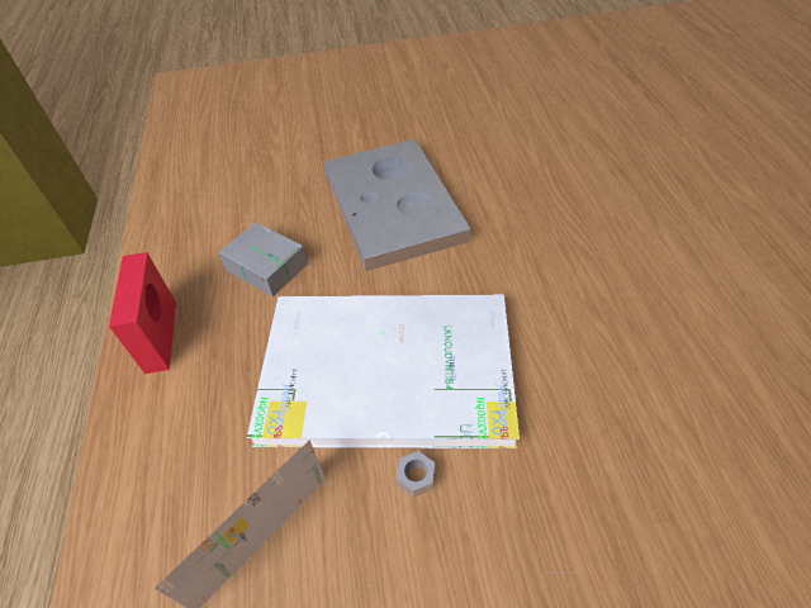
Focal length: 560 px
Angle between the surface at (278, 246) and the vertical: 90 deg
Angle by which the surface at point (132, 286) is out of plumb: 90 deg
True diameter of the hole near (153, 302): 34 millimeters
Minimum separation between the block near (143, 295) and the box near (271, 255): 55 millimeters
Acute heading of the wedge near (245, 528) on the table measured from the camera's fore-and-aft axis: 45 deg
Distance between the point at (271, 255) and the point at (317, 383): 144 millimeters
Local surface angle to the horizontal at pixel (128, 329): 88 deg
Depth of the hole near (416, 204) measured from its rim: 5 millimeters
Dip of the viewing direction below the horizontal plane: 51 deg
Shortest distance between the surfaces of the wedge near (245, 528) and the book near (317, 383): 15 millimeters
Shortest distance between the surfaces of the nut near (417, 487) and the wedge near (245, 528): 53 millimeters
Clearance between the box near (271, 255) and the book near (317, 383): 15 millimeters
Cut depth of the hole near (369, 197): 5 millimeters
